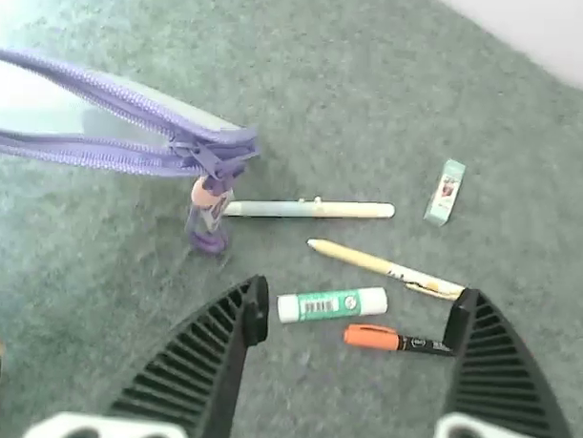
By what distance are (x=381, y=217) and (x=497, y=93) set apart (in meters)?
0.186

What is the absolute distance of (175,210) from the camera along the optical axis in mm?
350

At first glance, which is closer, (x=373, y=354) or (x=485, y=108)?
(x=373, y=354)

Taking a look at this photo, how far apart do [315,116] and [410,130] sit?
9.0 centimetres

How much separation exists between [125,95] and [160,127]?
0.062ft

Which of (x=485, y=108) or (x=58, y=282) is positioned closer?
(x=58, y=282)

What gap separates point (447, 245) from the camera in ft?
1.200

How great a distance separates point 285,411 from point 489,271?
0.200 metres

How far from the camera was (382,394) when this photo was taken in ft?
1.042

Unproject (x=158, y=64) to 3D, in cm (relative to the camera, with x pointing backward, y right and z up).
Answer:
(-39.6, -12.1, 14.1)

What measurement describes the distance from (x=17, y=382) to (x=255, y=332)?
260 mm

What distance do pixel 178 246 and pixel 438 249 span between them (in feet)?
0.698

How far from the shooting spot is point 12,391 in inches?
11.54

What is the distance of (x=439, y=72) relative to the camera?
1.404ft

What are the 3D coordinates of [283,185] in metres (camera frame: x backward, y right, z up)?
(-0.368, -0.006, 0.028)

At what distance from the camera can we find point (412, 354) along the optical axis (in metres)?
0.330

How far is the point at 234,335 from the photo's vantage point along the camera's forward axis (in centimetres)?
10.8

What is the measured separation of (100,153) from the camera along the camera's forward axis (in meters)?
0.192

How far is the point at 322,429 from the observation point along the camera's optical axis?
305 millimetres

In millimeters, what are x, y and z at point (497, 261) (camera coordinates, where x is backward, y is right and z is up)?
(-366, 173, -36)

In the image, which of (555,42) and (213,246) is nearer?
(213,246)
